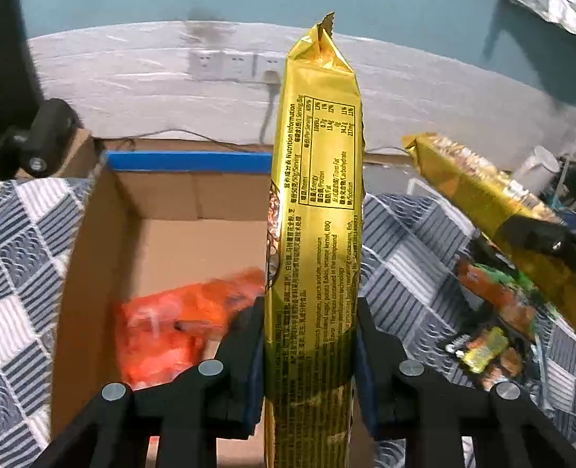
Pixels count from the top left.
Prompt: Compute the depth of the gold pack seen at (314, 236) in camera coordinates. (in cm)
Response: 9.9cm

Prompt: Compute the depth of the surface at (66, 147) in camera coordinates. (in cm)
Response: 74.2cm

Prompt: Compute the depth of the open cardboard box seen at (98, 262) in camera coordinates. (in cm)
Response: 27.3cm

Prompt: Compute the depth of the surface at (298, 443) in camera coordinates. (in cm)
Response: 8.9cm

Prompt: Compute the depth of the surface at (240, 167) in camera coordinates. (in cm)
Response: 31.6cm

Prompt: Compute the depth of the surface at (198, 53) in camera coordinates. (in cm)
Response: 69.0cm

